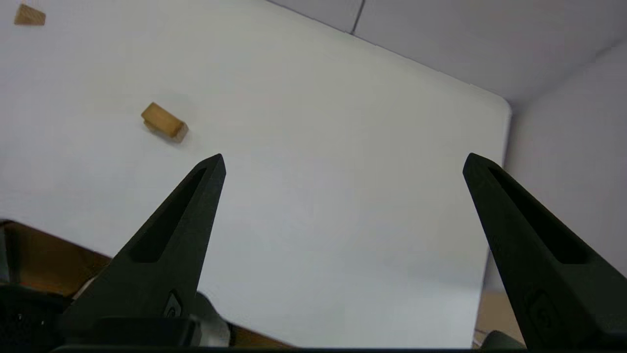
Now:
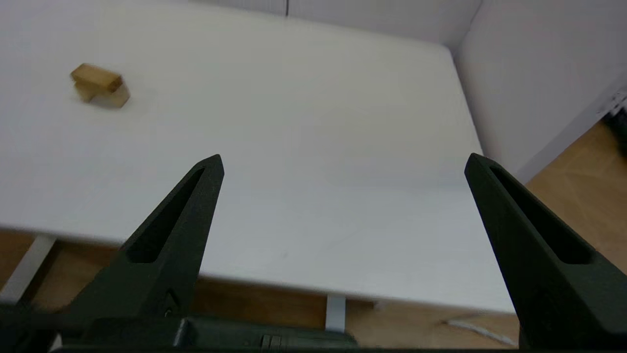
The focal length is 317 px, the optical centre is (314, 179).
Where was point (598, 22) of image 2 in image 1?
[623, 214]
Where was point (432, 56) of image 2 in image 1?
[485, 115]
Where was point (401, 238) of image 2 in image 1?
[379, 321]
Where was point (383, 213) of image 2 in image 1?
[372, 295]
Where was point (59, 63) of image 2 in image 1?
[132, 81]
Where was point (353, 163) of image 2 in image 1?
[363, 240]
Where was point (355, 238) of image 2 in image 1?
[343, 314]
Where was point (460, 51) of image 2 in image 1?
[519, 112]
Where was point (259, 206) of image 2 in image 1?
[276, 270]
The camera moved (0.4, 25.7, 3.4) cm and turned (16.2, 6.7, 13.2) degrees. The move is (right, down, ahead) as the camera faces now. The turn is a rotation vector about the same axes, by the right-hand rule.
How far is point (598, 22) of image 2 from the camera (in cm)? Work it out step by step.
Match in image 1: (623, 214)
Lens distortion: small
With the camera's turn undone = (623, 214) rotated by (-16.2, -6.7, -13.2) degrees = (578, 235)
Disparity in y = 235 − 22 = 213 px
Pixels from centre = 235 − 179 = 56 px
Depth = (focal length × move down − pixels from centre × move ahead) / disparity = (317 × 25.7 − 56 × 3.4) / 213 = (8146.9 − 190.4) / 213 = 7956.5 / 213 = 37.4 cm
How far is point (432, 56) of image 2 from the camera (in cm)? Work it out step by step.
Match in image 1: (485, 115)
Lens distortion: small
With the camera's turn undone = (485, 115) rotated by (-16.2, -6.7, -13.2) degrees = (428, 176)
Disparity in y = 176 − 56 = 120 px
Pixels from centre = 176 − 179 = -3 px
Depth = (focal length × move down − pixels from centre × move ahead) / disparity = (317 × 25.7 − (-3) × 3.4) / 120 = (8146.9 − (-10.2)) / 120 = 8157.1 / 120 = 68.0 cm
